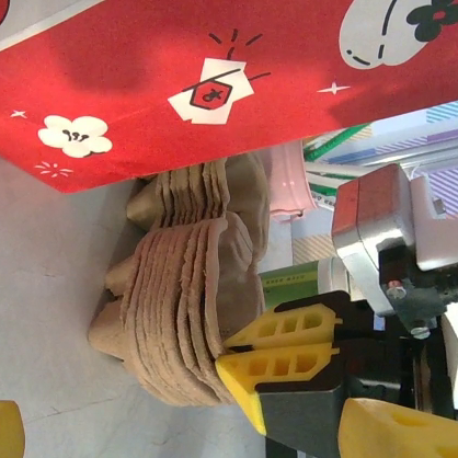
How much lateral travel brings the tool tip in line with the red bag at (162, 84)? left by 0.6 cm
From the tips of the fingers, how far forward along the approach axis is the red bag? 12.4 cm
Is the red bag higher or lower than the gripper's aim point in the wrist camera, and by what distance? up by 5.9 cm
